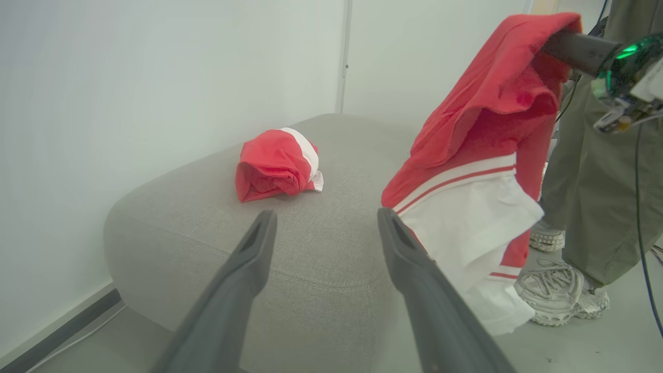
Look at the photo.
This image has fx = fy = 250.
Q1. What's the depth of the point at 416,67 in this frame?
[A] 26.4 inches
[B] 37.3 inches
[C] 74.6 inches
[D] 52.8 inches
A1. D

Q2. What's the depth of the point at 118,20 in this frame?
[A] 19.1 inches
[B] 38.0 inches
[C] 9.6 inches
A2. A

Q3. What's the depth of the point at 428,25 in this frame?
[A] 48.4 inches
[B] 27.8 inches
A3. A

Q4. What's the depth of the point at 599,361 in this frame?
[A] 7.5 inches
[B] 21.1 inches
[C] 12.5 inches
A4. B

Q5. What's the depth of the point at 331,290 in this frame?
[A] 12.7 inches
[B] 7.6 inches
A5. A

